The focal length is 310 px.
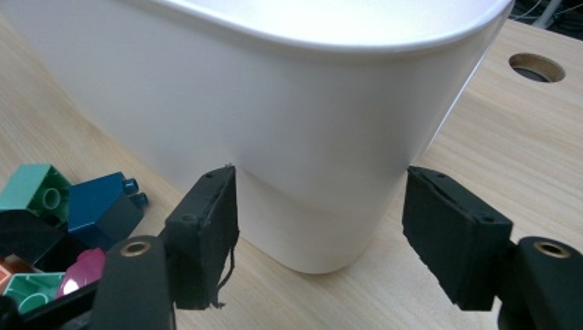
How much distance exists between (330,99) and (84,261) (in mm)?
150

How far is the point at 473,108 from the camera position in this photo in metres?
0.260

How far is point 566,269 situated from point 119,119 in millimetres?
210

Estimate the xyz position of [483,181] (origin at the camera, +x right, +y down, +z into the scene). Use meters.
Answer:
(0.135, 0.012, 0.213)

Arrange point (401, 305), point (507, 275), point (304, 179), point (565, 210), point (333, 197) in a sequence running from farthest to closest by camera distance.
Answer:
point (565, 210)
point (401, 305)
point (333, 197)
point (304, 179)
point (507, 275)

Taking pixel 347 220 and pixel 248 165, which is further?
pixel 347 220

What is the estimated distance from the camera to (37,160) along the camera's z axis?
0.229 m

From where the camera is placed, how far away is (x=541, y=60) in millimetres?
308

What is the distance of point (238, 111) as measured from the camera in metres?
0.083

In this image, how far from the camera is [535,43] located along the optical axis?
12.72 inches

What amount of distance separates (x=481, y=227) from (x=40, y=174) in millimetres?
223

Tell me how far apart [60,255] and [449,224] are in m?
0.183

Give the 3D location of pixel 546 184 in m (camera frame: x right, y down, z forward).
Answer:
(0.179, 0.014, 0.212)

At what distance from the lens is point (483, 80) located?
0.935ft

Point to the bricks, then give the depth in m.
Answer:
(50,210), 0.185 m

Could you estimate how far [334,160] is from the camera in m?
0.099

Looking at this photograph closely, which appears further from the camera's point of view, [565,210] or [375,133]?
[565,210]

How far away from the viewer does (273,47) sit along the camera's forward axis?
0.062 meters
